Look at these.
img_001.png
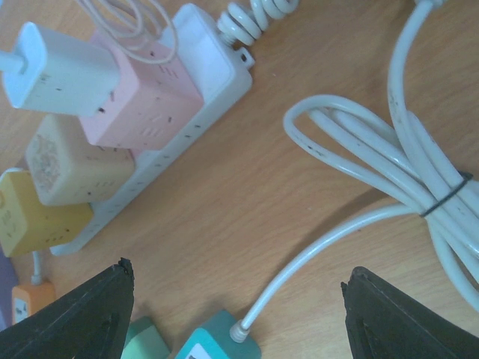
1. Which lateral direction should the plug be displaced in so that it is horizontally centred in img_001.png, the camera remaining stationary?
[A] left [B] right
[B] right
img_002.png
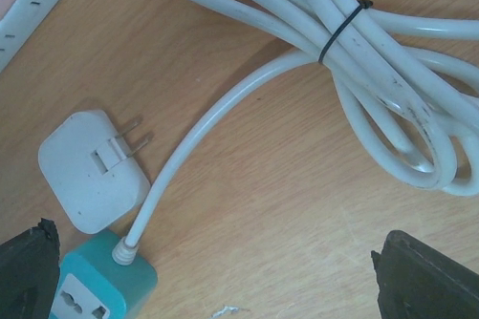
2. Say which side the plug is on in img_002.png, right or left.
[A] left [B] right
[A] left
